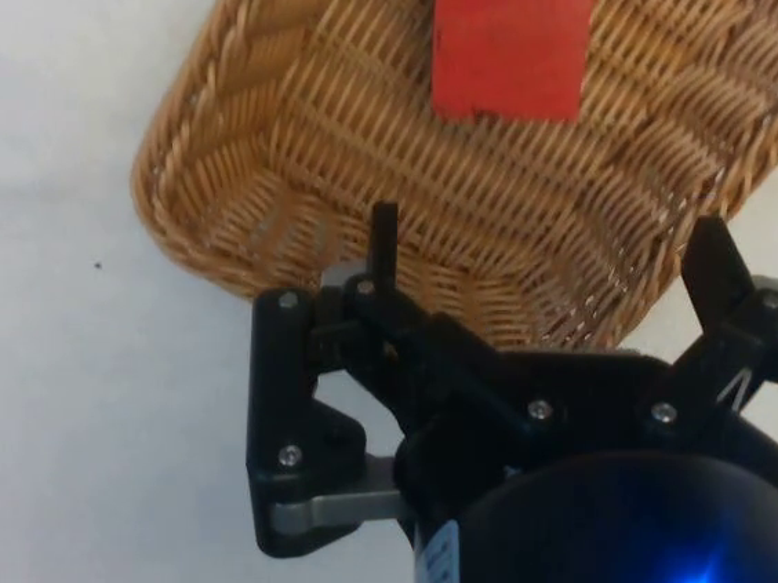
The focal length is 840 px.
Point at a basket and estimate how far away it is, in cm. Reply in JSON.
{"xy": [544, 233], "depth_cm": 36.0}
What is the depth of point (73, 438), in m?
0.439
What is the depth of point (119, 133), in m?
0.351
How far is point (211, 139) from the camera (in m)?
0.304
